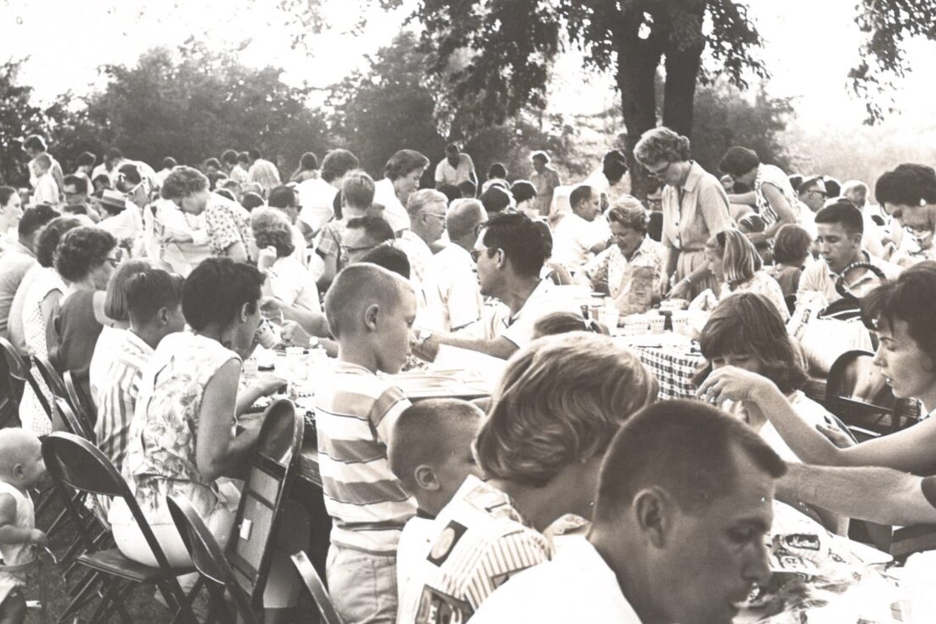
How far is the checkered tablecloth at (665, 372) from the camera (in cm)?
562.1
